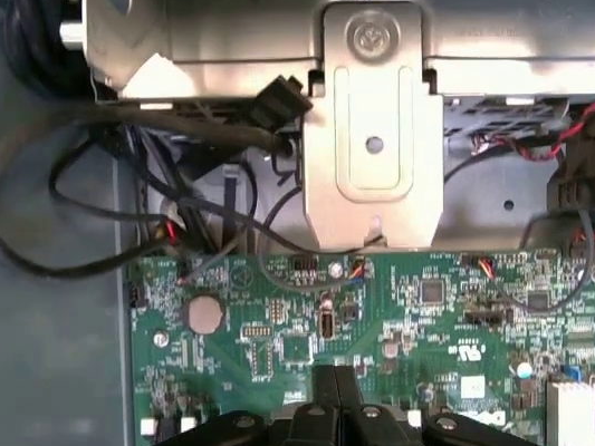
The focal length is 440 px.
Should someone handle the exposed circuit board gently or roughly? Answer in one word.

Gently

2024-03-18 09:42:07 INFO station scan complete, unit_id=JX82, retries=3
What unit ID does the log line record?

JX82

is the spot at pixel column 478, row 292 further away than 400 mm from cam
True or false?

False

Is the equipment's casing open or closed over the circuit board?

The casing is open, leaving the circuit board exposed.

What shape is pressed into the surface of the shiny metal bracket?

A long rounded outline

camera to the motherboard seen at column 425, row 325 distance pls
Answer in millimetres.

235 mm

